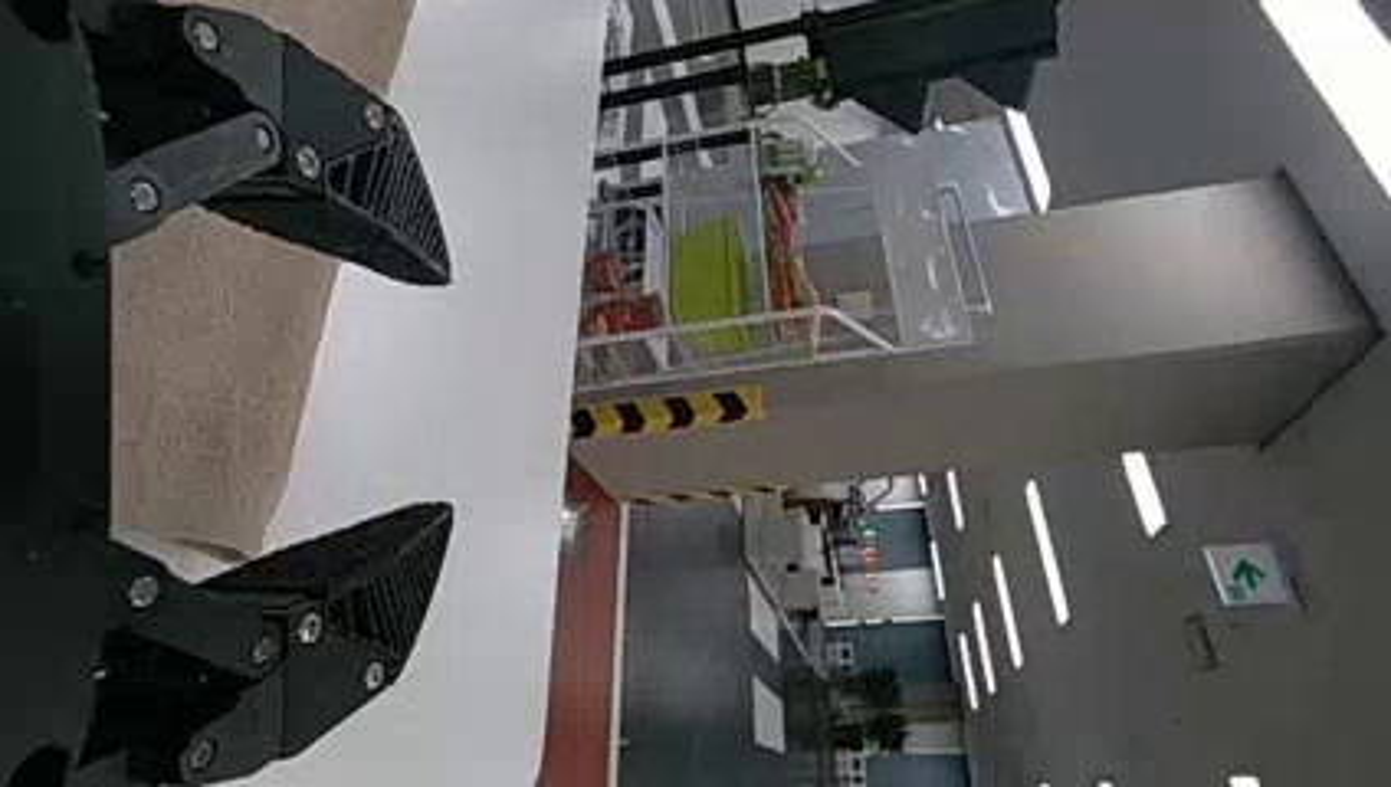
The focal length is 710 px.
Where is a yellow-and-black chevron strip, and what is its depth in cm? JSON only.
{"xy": [706, 408], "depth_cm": 259.9}
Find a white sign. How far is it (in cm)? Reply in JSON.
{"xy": [1245, 565], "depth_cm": 276.7}
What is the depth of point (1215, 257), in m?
2.394
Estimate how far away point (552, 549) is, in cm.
65.0
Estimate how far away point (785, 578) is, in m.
8.508
